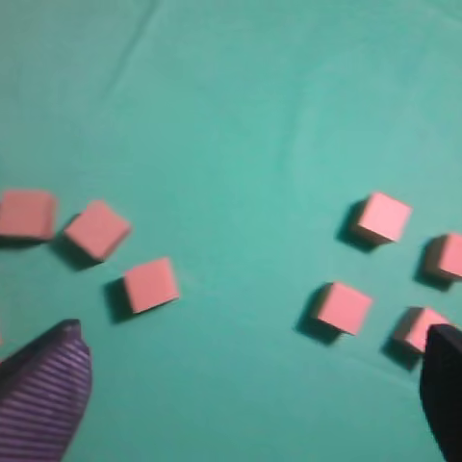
<question>Would the shadowed cube at (385, 216) make it through a 10 mm-wide passage? Return a boolean.</question>
<answer>false</answer>
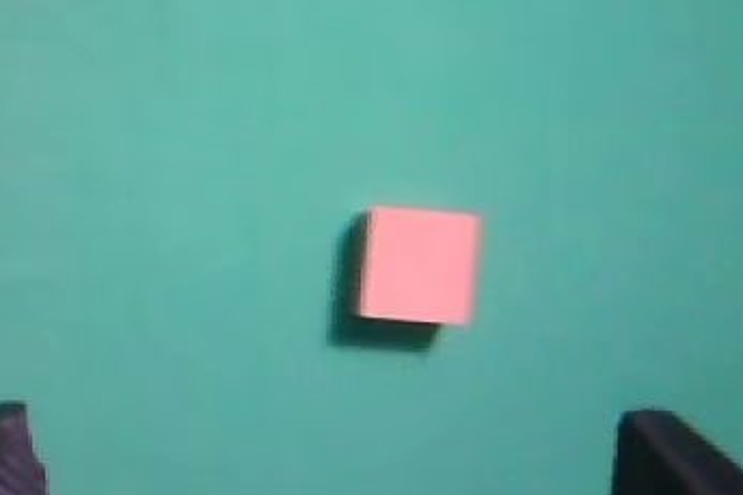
<question>Would the cube at (420, 269) make it through a 60 mm-wide passage? Return a boolean.</question>
<answer>true</answer>
